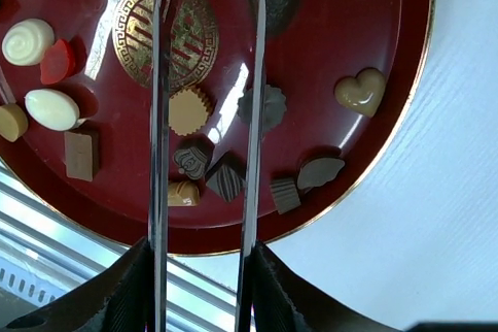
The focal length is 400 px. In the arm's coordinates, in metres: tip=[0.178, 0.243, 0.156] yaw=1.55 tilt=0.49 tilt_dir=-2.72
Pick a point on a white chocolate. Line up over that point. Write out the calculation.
White chocolate: pixel (49, 107)
Where the gripper would land: (250, 139)
Offset right in the image ≈ -0.136 m
Offset up in the image ≈ 0.018 m
Image right, in the arm's axes = (cos(yaw), sin(yaw)) = (cos(1.55), sin(1.55)) = (0.021, 1.000)
Image up, in the arm's axes = (-sin(yaw), cos(yaw)) = (-1.000, 0.021)
Move = offset right × image right + offset up × image up = -0.136 × (0.021, 1.000) + 0.018 × (-1.000, 0.021) = (-0.021, -0.136) m
New position = tip + move = (0.178, 0.243) + (-0.021, -0.136) = (0.157, 0.107) m
Distance to move = √((-0.021)² + (-0.136)²) = 0.138 m
Already lined up (within 0.02 m)? 0.138 ≥ 0.02, so no
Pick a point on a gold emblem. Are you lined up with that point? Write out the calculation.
Gold emblem: pixel (193, 28)
Where the gripper would land: (250, 139)
Offset right in the image ≈ -0.038 m
Offset up in the image ≈ 0.069 m
Image right, in the arm's axes = (cos(yaw), sin(yaw)) = (cos(1.55), sin(1.55)) = (0.021, 1.000)
Image up, in the arm's axes = (-sin(yaw), cos(yaw)) = (-1.000, 0.021)
Move = offset right × image right + offset up × image up = -0.038 × (0.021, 1.000) + 0.069 × (-1.000, 0.021) = (-0.070, -0.037) m
New position = tip + move = (0.178, 0.243) + (-0.070, -0.037) = (0.108, 0.206) m
Distance to move = √((-0.070)² + (-0.037)²) = 0.079 m
Lined up (within 0.02 m)? 0.079 ≥ 0.02, so no
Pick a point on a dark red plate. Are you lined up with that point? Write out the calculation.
Dark red plate: pixel (363, 17)
Where the gripper would land: (250, 139)
Offset right in the image ≈ 0.061 m
Offset up in the image ≈ 0.077 m
Image right, in the arm's axes = (cos(yaw), sin(yaw)) = (cos(1.55), sin(1.55)) = (0.021, 1.000)
Image up, in the arm's axes = (-sin(yaw), cos(yaw)) = (-1.000, 0.021)
Move = offset right × image right + offset up × image up = 0.061 × (0.021, 1.000) + 0.077 × (-1.000, 0.021) = (-0.076, 0.063) m
New position = tip + move = (0.178, 0.243) + (-0.076, 0.063) = (0.102, 0.306) m
Distance to move = √((-0.076)² + 0.063²) = 0.099 m
Lined up (within 0.02 m)? 0.099 ≥ 0.02, so no
